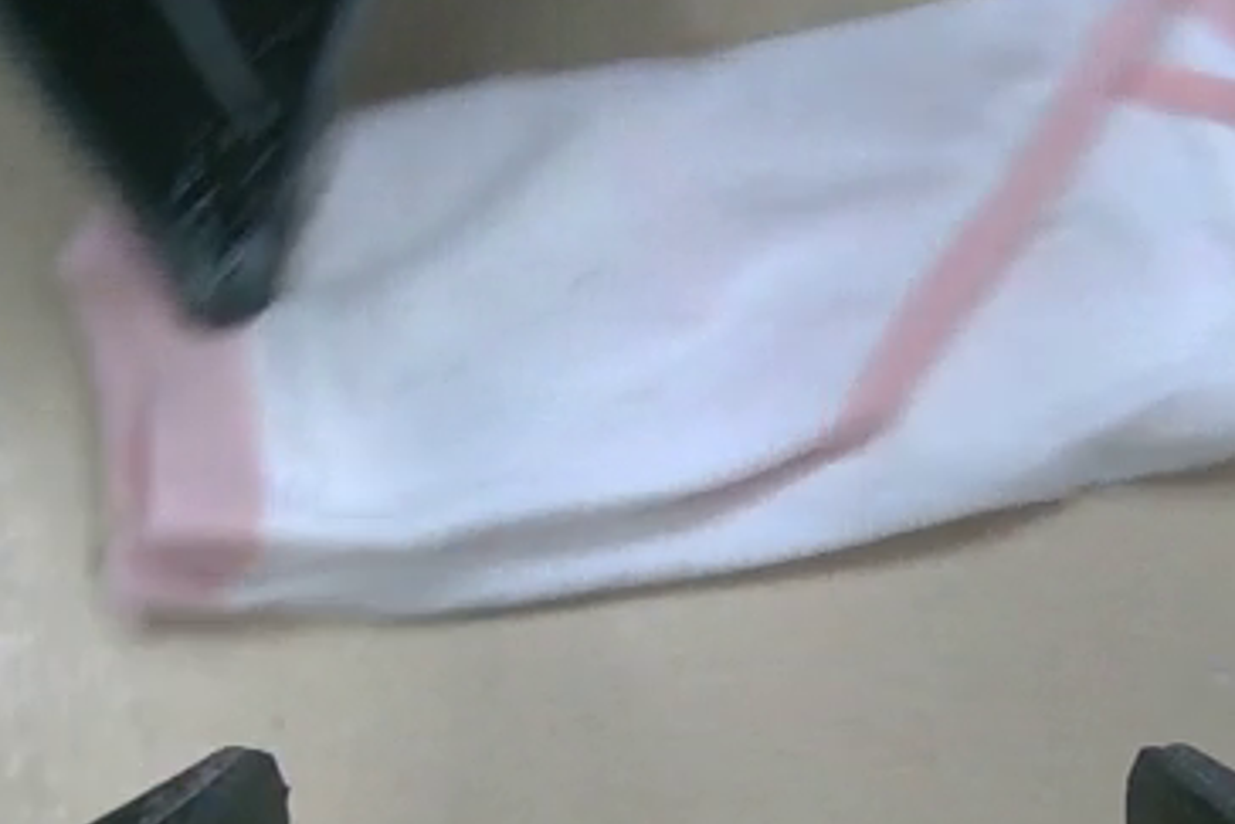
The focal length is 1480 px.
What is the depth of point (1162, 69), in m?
0.272
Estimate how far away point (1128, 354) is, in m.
0.255
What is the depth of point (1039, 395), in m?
0.251
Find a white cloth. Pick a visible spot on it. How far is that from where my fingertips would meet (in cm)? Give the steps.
Where the fingertips would meet: pixel (704, 775), depth ≈ 15.0 cm
White cloth: pixel (815, 293), depth ≈ 24.1 cm
Ahead = object depth - fingertip depth = 24.1 - 15.0 = 9.1 cm
Right of the fingertips ≈ 1.7 cm
Down from the fingertips ≈ -6.9 cm
Distance = √(ahead² + right² + down²) = √(9.1² + 1.7² + (-6.9)²) = 11.5 cm
